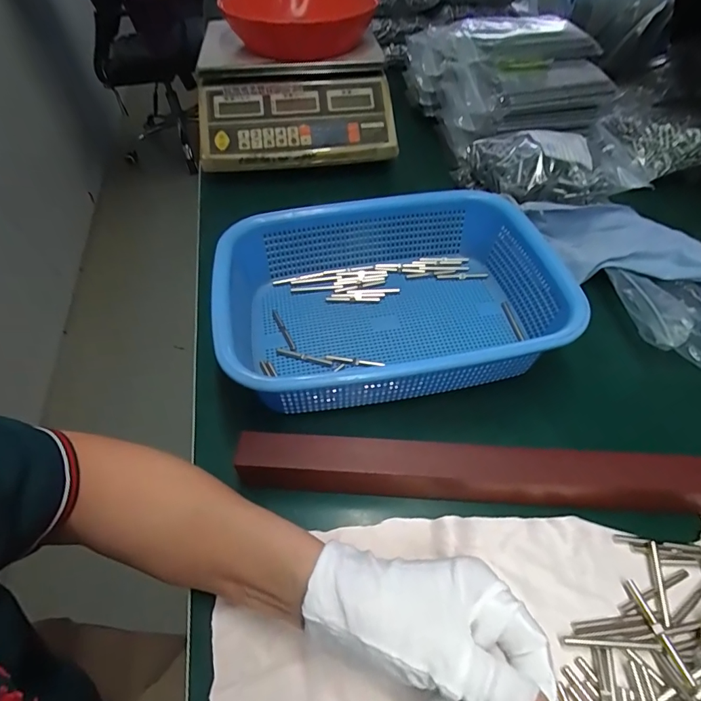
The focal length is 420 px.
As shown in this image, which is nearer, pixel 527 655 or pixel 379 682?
pixel 527 655

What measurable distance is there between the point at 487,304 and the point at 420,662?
1.055 feet

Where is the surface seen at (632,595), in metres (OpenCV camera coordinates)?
(0.176, 0.153, 0.264)

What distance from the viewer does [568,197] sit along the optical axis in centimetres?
46.9

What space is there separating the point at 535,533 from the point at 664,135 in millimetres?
547

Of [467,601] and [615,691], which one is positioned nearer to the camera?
[467,601]

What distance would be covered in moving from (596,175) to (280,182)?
377mm

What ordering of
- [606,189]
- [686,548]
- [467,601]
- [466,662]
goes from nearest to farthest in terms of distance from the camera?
[466,662] → [467,601] → [686,548] → [606,189]

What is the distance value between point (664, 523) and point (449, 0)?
0.874m

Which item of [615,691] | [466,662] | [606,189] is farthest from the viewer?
[606,189]

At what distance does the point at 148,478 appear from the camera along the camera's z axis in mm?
265

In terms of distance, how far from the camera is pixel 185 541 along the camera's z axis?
0.792 feet

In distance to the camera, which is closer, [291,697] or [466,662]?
[466,662]

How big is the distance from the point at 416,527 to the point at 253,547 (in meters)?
0.119

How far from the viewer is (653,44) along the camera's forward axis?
0.670 metres

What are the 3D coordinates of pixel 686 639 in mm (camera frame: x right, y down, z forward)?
(198, 170, 249)

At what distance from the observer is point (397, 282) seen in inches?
17.52

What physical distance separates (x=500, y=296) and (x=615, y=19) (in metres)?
0.593

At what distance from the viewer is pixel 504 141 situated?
19.10 inches

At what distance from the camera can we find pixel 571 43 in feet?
1.781

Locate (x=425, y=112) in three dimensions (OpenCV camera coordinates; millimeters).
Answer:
(114, -363, 644)

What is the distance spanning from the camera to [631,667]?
0.239 metres

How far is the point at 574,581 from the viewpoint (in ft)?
0.893
